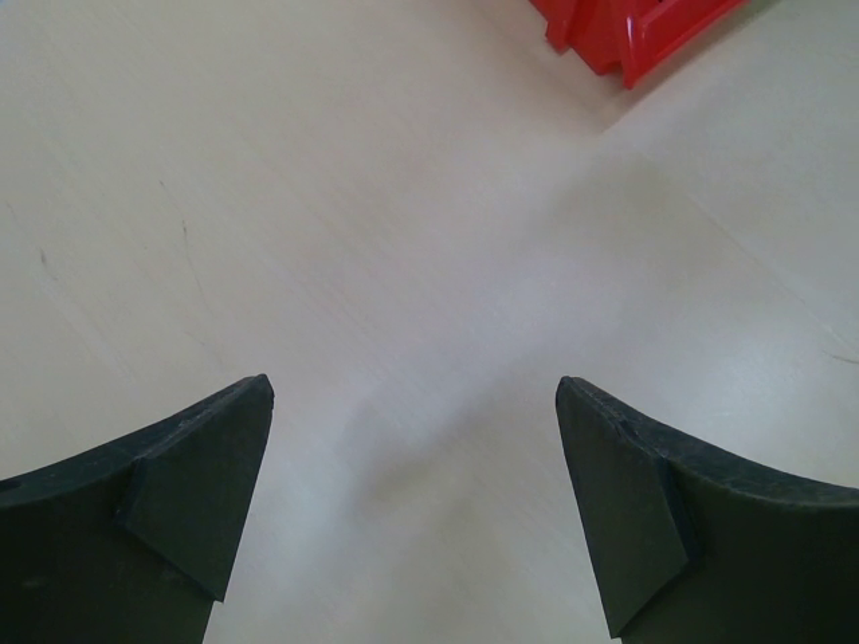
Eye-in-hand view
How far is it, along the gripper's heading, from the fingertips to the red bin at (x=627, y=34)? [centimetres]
Looks like 18.9 centimeters.
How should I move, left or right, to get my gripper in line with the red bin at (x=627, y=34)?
Looks like right.
